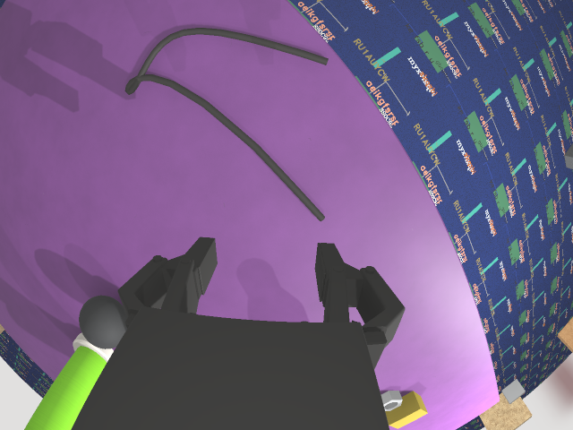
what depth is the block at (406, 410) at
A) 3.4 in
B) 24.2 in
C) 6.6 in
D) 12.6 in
D

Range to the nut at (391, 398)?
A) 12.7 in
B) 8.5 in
A

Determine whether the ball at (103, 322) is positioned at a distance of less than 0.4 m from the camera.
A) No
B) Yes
B

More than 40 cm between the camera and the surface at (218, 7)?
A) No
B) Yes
A

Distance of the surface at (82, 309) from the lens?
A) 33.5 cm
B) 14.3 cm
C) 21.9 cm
C

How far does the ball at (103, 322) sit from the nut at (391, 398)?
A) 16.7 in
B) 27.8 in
A

